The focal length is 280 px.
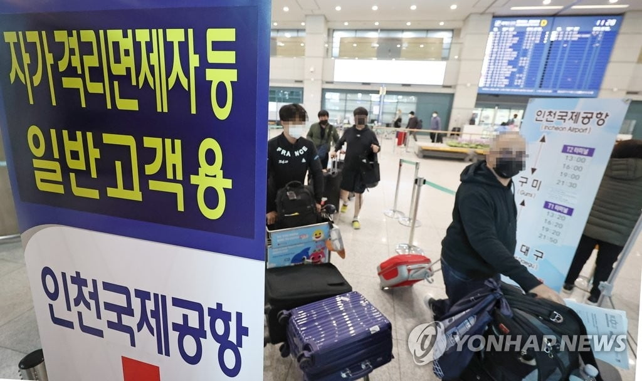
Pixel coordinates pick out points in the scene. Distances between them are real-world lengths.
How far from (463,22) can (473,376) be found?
583 inches

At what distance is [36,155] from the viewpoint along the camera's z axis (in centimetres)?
76

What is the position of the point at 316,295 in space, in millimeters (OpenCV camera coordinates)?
(-28, 626, 1696)

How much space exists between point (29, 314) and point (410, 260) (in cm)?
288

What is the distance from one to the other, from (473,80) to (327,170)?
11.4 meters

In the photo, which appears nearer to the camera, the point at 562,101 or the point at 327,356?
the point at 327,356

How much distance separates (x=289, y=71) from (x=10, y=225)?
42.9 feet

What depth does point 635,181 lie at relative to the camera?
2.18m

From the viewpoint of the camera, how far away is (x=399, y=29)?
13.6 metres

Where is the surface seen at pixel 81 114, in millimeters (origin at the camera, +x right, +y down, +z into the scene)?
(-588, -186, 699)

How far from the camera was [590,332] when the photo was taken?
1179 mm

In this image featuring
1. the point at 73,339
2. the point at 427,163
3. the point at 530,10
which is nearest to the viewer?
the point at 73,339

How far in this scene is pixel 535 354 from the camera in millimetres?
1115

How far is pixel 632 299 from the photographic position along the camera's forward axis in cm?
260

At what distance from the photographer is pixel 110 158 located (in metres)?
0.70

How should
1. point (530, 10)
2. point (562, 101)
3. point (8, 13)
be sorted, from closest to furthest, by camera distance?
1. point (8, 13)
2. point (562, 101)
3. point (530, 10)

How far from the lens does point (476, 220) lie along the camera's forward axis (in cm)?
144

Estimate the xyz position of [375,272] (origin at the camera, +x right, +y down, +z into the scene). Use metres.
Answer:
(0.54, 0.81, 2.82)

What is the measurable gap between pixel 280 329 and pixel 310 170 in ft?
4.24

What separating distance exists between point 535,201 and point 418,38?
44.7ft

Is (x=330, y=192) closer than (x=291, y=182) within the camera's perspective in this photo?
No

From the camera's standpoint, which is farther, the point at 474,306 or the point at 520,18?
the point at 520,18

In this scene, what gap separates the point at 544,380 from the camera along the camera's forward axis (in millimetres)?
1107
